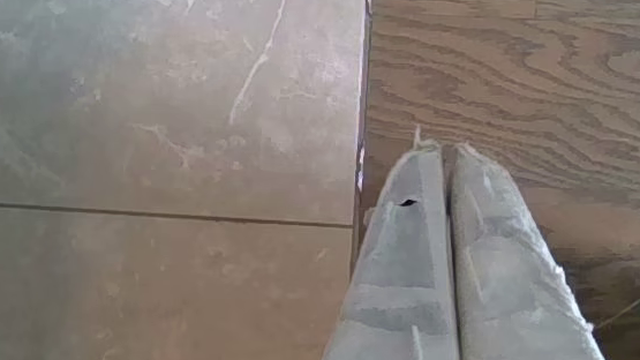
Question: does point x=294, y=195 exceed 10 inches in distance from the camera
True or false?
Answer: true

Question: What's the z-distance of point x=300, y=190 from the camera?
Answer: 23.6 inches

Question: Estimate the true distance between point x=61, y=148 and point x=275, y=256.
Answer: 7.7 inches

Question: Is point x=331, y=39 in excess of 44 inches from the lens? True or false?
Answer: false

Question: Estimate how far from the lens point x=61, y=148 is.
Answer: 24.3 inches

